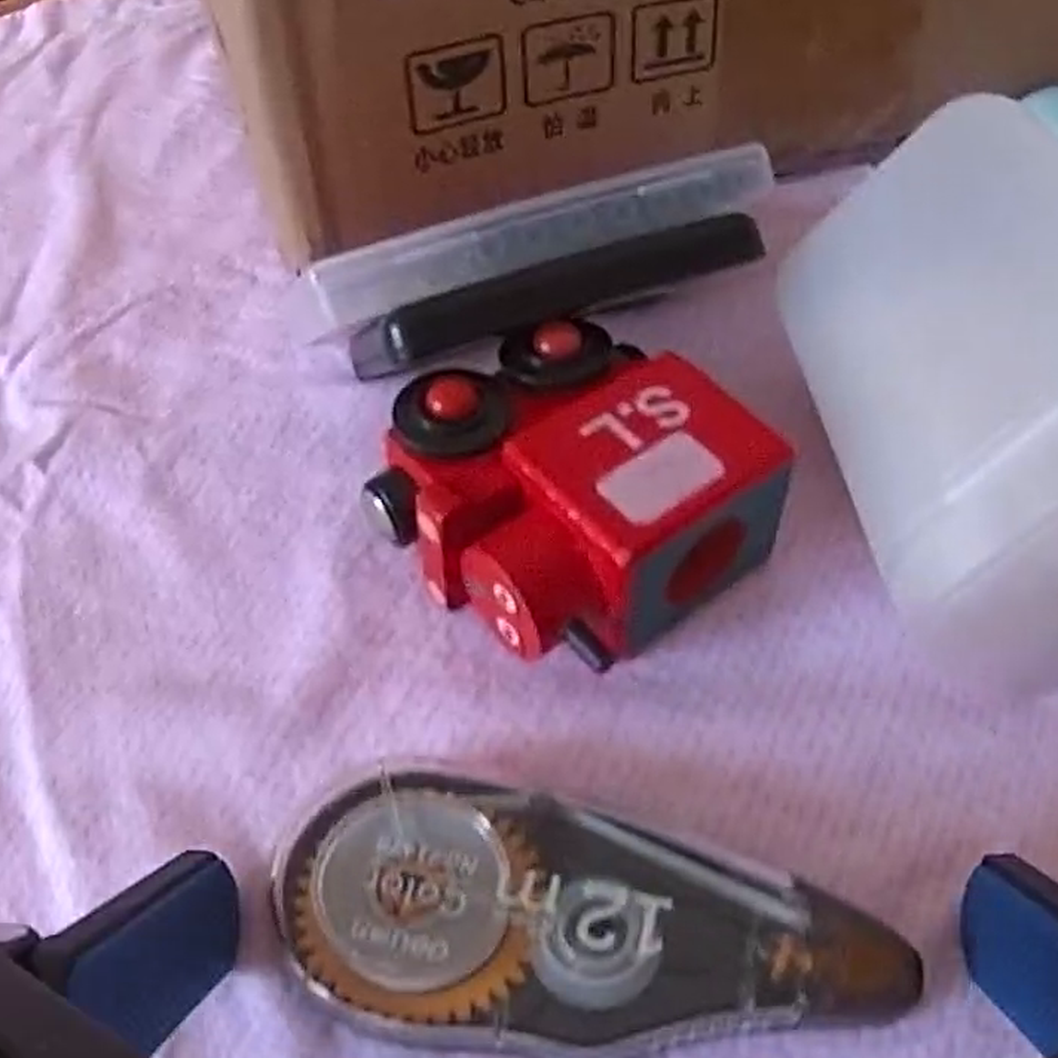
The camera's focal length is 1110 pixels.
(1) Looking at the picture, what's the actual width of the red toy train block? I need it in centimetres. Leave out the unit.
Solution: 5.4
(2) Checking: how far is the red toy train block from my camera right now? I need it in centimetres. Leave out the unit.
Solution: 15.8
